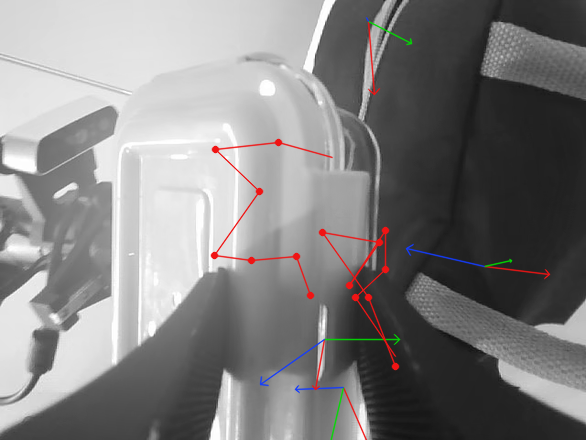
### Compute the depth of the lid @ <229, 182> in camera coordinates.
About 115 millimetres from the camera.

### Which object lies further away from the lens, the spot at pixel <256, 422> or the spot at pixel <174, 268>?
Looks like the spot at pixel <174, 268>.

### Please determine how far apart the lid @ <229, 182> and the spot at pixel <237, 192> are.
I get 5 millimetres.

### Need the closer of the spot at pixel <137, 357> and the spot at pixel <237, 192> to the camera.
Going with the spot at pixel <137, 357>.

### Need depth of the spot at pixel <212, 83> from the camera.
125 millimetres from the camera.

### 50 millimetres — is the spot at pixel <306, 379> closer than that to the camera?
nope

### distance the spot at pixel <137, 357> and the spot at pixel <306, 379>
Somewhere around 44 millimetres.

